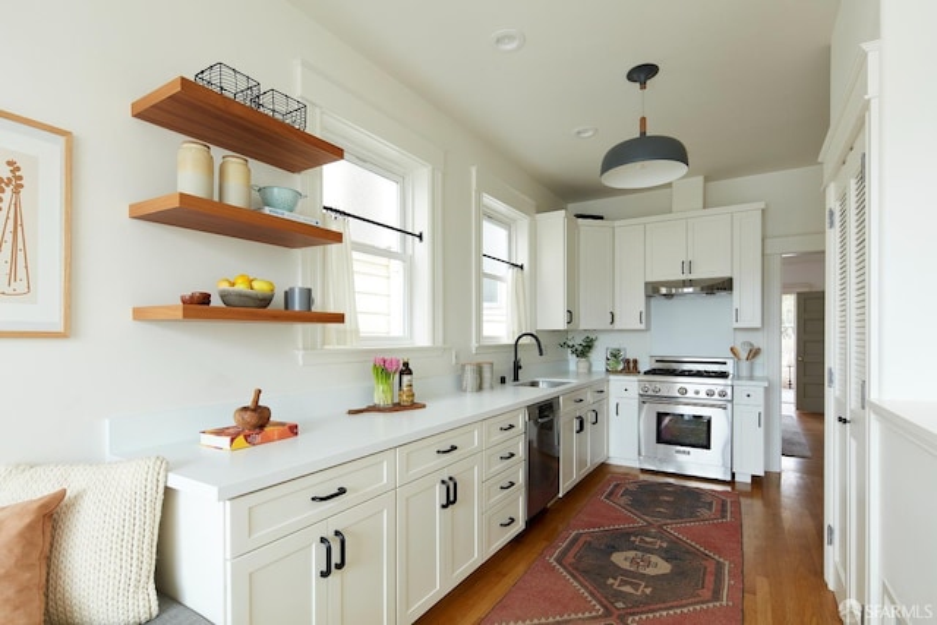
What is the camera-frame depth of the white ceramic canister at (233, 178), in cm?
177.1
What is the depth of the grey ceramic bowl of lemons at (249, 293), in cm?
176.3
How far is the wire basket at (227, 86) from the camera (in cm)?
193.7
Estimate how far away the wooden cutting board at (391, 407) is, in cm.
241.2
